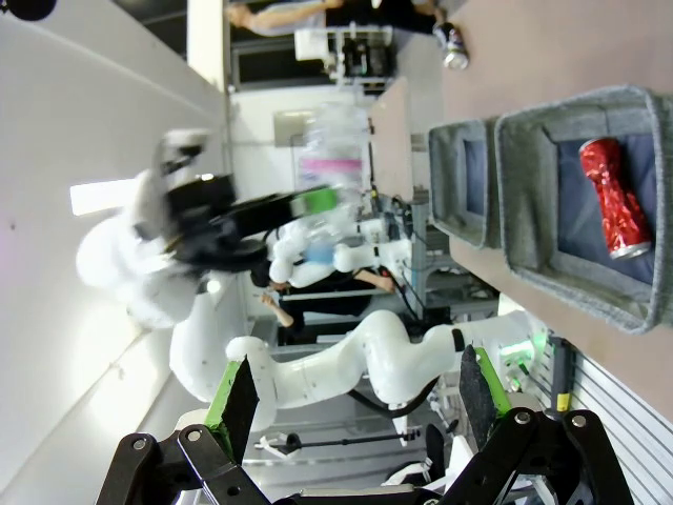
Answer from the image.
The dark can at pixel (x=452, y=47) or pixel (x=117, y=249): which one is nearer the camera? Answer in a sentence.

Between the dark can at pixel (x=452, y=47) and pixel (x=117, y=249), the one that comes first in depth is pixel (x=117, y=249).

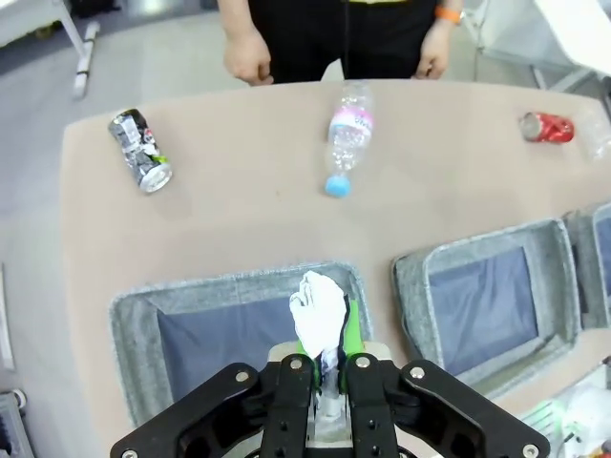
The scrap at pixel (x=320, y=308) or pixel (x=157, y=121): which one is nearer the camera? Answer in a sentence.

Between the scrap at pixel (x=320, y=308) and pixel (x=157, y=121), the one that comes first in depth is the scrap at pixel (x=320, y=308).

